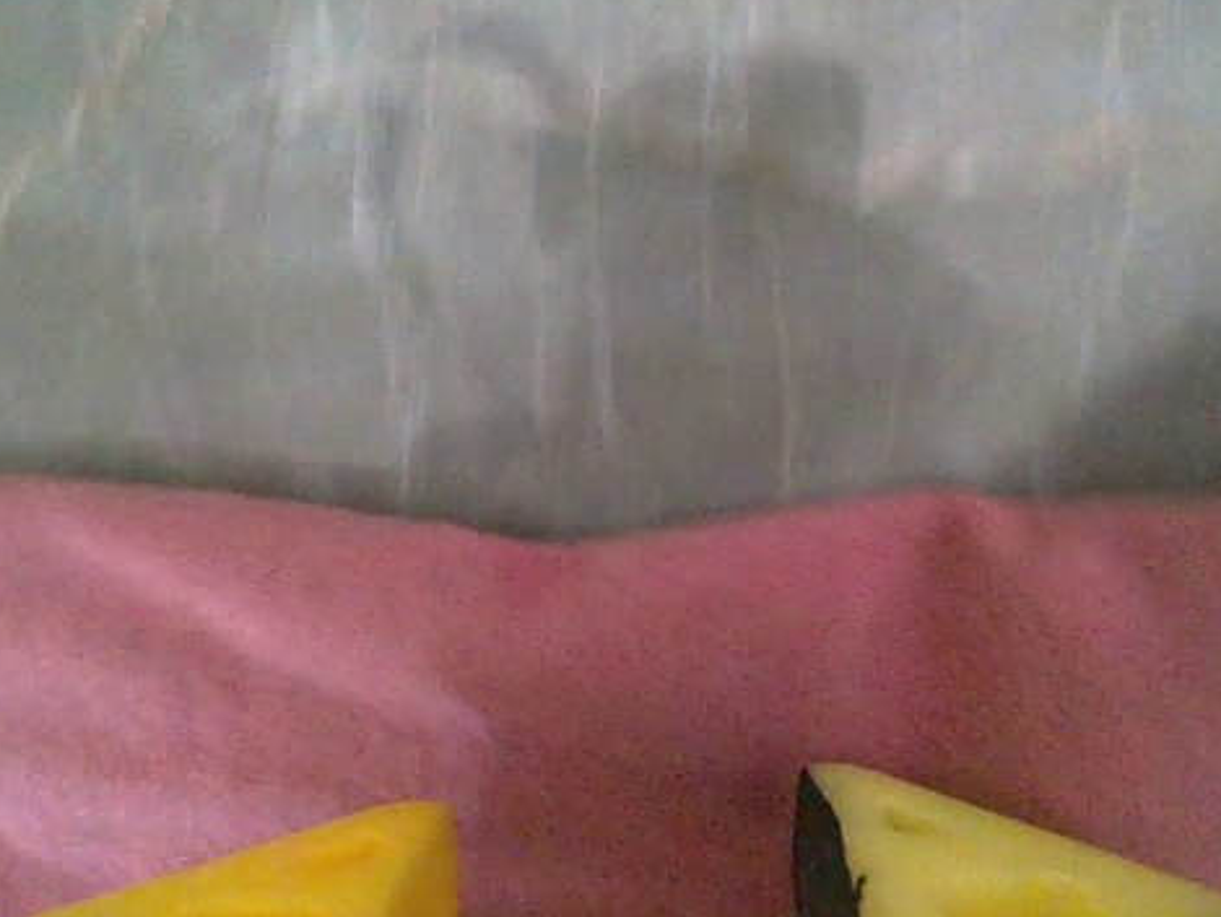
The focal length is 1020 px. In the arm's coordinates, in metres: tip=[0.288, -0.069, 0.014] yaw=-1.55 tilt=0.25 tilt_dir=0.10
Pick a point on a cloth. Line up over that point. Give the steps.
Cloth: pixel (71, 689)
Spot straight below the gripper: (623, 821)
Gap right in the picture ≈ -0.053 m
Gap up in the picture ≈ 0.012 m
Picture right, in the arm's axes = (cos(yaw), sin(yaw)) = (cos(-1.55), sin(-1.55)) = (0.021, -1.000)
Picture up, in the arm's axes = (-sin(yaw), cos(yaw)) = (1.000, 0.021)
Move = gap right × picture right + gap up × picture up = -0.053 × (0.021, -1.000) + 0.012 × (1.000, 0.021) = (0.011, 0.053) m
New position = tip + move = (0.288, -0.069) + (0.011, 0.053) = (0.299, -0.016) m
Length of the move = √(0.011² + 0.053²) = 0.054 m
Lined up already (within 0.02 m)? 0.054 ≥ 0.02, so no
